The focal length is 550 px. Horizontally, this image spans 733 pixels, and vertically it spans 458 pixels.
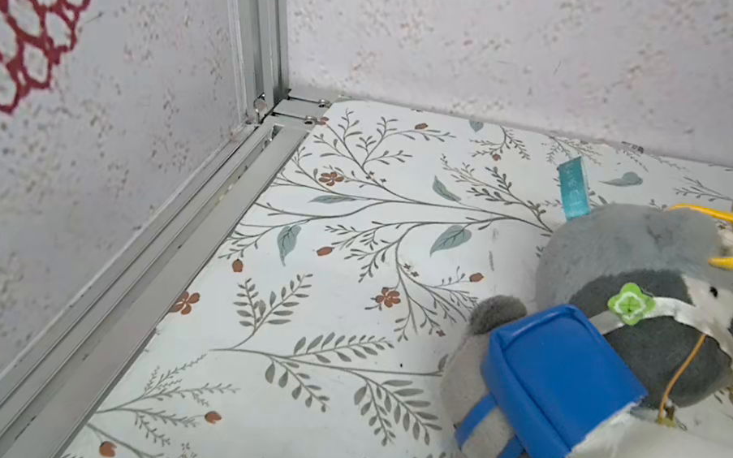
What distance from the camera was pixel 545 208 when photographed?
341mm

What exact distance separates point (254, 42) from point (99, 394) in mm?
314

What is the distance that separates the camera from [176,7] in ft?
1.22

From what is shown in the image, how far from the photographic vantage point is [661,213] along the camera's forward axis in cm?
22.5

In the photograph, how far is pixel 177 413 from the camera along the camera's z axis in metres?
0.22

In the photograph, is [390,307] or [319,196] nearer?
[390,307]

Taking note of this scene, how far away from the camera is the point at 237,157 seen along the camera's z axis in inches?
15.96

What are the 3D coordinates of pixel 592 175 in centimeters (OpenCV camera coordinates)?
(14.4, -3.2, 36.8)

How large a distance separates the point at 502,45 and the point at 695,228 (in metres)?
0.24

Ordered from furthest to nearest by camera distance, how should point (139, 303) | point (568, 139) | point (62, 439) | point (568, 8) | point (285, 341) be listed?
point (568, 139), point (568, 8), point (139, 303), point (285, 341), point (62, 439)

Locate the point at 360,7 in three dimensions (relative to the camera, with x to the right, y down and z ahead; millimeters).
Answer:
(-8, -165, 442)

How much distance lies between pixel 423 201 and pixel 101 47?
8.27 inches

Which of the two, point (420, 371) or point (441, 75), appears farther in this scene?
point (441, 75)

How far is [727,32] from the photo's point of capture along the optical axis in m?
0.38

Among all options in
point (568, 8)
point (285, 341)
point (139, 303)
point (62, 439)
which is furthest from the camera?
point (568, 8)

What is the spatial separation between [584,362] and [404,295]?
0.379 ft

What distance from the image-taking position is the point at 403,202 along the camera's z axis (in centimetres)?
34.0

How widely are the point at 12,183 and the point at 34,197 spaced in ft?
0.05

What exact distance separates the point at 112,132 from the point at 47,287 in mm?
97

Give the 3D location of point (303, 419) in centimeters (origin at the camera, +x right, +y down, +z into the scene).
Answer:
(-2.8, 7.5, 22.5)

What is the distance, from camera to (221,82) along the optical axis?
0.44 meters

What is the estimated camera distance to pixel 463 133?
40.3cm

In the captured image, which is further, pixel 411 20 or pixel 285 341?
pixel 411 20
